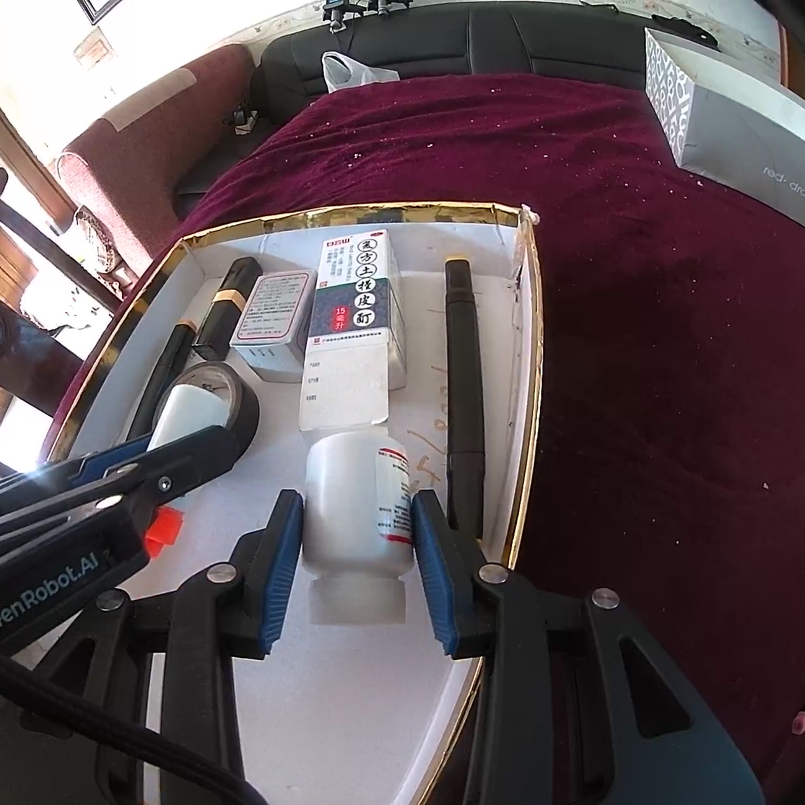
Compared with the left side of the image, does the right side show more or less of the white box @ (272, 328)?
Answer: less
If this photo were cropped to just its right half, would most of the white box @ (272, 328) survive the crop?
Answer: no
